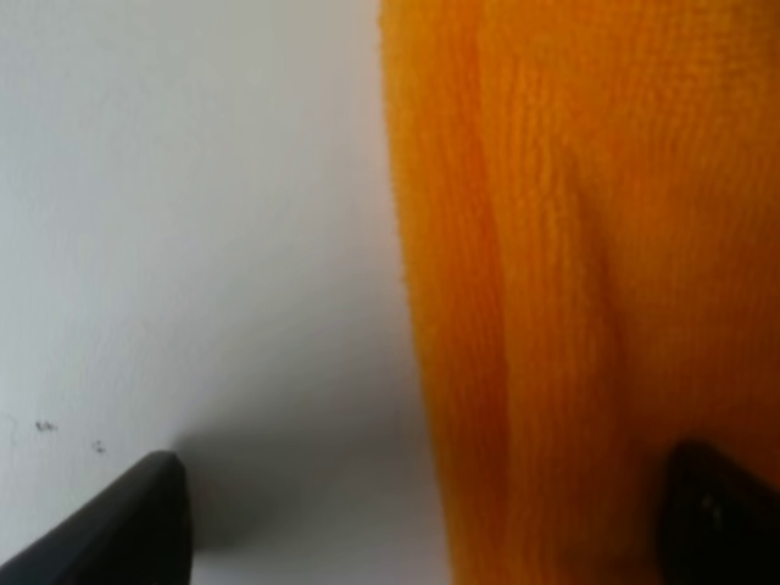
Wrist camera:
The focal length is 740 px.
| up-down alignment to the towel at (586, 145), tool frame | up: 55 mm |
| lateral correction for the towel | right: 24 mm |
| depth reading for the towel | 105 mm |
